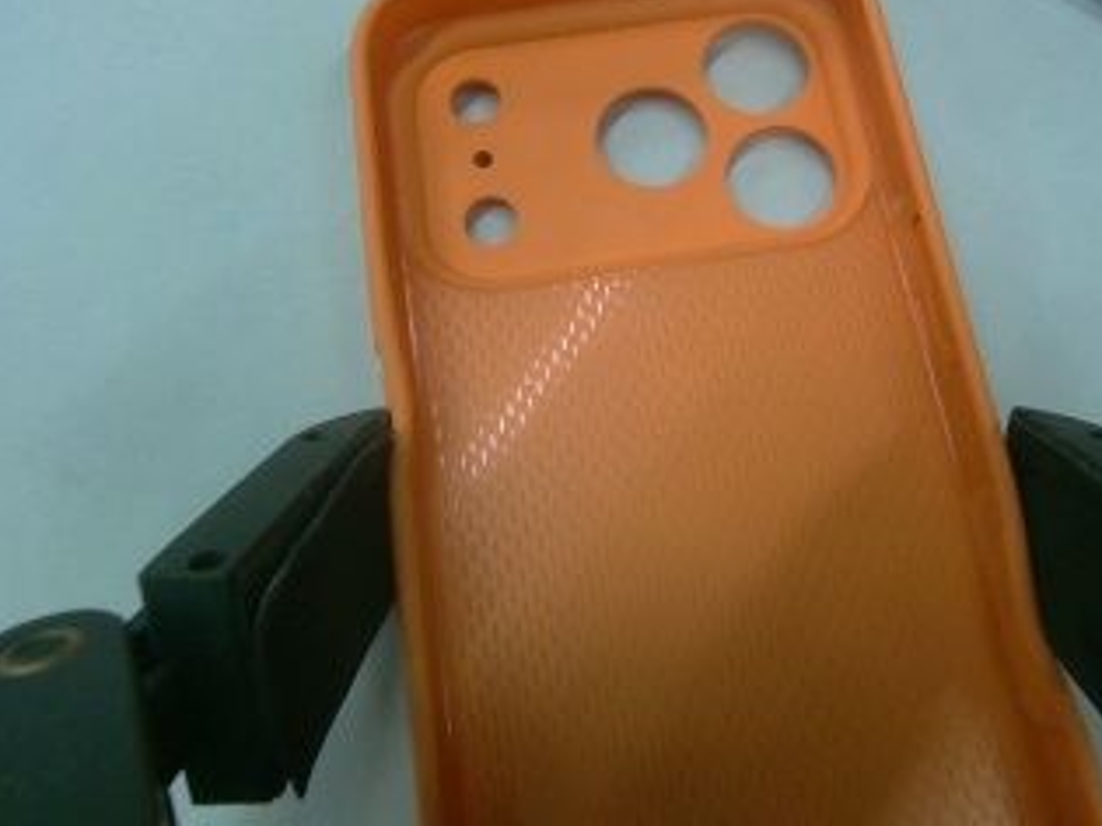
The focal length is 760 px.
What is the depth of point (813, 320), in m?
0.097
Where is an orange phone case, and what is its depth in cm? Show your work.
Position in the image: (722, 624)
Edges: (402, 436), (983, 382)
Size in the image = √((983 - 402)² + (436 - 382)²) = 584 px
Actual size ≈ 6.8 cm
Depth = focal length · actual size / size in the image = 760 · 6.8 / 584 = 8.8 cm
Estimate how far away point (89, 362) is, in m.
0.108
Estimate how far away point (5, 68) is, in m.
0.121
